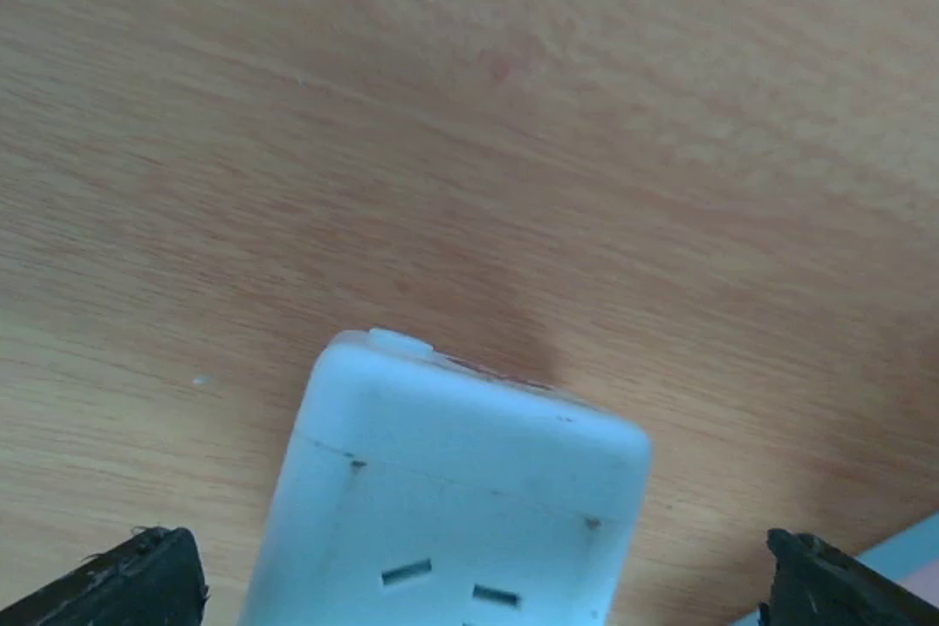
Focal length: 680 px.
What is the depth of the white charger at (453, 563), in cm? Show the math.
Physical size ~ 5.3 cm
Opposite edges: (273, 509), (605, 610)
Apparent size = sqrt((605 - 273)**2 + (610 - 509)**2) = 347 px
Distance from the camera = focal length * physical size / apparent size = 680 * 5.3 / 347 = 10.4 cm
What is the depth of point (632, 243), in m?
0.161
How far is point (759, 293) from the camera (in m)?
0.167
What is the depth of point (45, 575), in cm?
14.4
